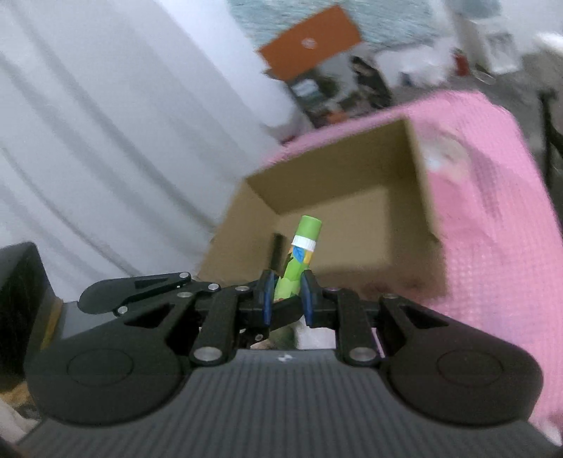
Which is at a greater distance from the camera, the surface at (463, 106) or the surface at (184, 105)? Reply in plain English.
The more distant is the surface at (184, 105).
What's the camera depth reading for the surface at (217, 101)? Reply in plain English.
Depth: 4.9 feet.
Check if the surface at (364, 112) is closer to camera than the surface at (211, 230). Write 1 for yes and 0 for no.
1
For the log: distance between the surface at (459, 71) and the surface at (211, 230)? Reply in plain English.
Roughly 6.2 feet.
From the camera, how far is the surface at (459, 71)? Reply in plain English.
I'd say 4.0 feet.
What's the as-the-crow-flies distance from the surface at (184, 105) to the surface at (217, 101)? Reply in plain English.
0.7 feet
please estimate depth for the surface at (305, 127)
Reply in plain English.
Maybe 5.4 feet.
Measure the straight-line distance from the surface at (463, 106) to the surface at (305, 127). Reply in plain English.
That's roughly 4.4 feet.
